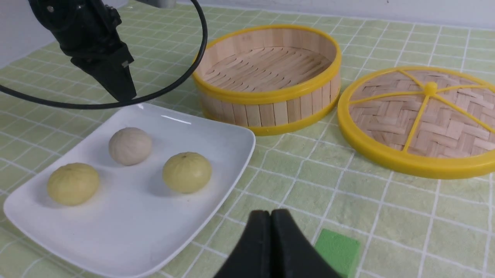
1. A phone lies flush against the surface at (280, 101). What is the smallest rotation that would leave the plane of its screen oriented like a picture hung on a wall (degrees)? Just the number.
2
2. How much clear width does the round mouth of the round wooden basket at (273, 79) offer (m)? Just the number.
0.203
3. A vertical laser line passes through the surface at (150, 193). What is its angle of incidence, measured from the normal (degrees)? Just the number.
1
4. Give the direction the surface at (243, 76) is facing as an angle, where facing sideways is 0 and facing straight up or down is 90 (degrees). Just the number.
86
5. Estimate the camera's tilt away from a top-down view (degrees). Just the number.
51
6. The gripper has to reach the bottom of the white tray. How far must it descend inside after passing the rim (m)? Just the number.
0.019
